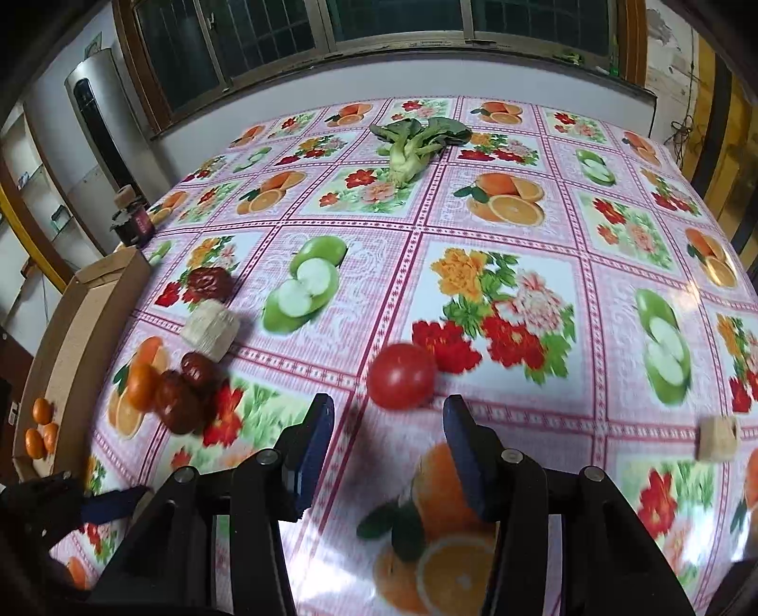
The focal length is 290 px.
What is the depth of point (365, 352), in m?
0.155
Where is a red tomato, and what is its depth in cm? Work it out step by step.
Pixel: (401, 375)
Endpoints: (395, 411), (408, 342)
Span in pixels = sqrt((408 - 395)^2 + (411 - 342)^2) = 70 px
Actual span ≈ 3.1 cm
Distance from the camera = focal length * actual span / span in pixels = 290 * 3.1 / 70 = 12.8 cm
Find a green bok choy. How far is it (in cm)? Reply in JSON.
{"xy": [412, 142], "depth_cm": 25.1}
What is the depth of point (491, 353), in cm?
14.4
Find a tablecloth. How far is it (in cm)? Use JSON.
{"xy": [592, 285], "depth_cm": 15.6}
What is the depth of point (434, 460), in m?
0.119
